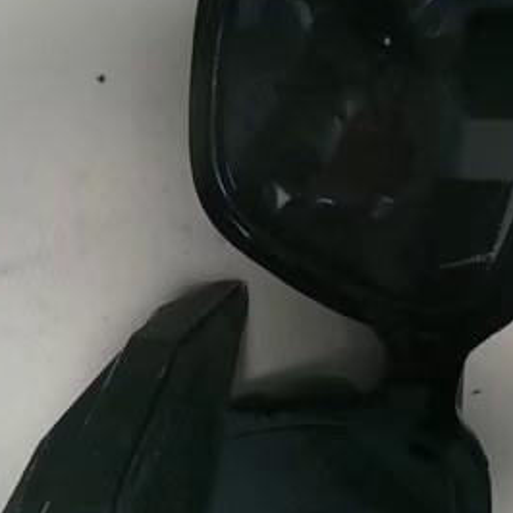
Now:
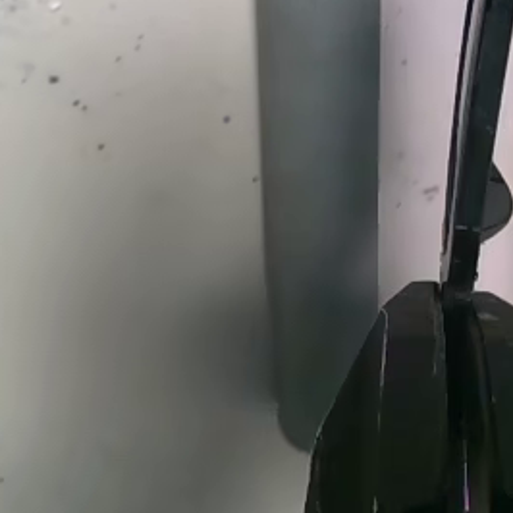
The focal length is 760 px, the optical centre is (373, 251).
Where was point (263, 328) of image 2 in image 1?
out of view
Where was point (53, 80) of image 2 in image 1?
out of view
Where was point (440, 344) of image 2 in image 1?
on the gripper
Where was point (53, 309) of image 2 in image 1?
out of view
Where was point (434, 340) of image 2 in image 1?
on the gripper
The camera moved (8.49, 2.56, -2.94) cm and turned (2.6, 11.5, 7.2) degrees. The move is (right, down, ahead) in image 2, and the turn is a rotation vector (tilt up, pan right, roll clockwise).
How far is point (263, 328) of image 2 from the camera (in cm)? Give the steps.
Match in image 1: out of view, so can't triangulate
Depth ≈ 20.2 cm
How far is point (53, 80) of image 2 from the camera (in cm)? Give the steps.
Match in image 1: out of view, so can't triangulate
Depth ≈ 16.0 cm
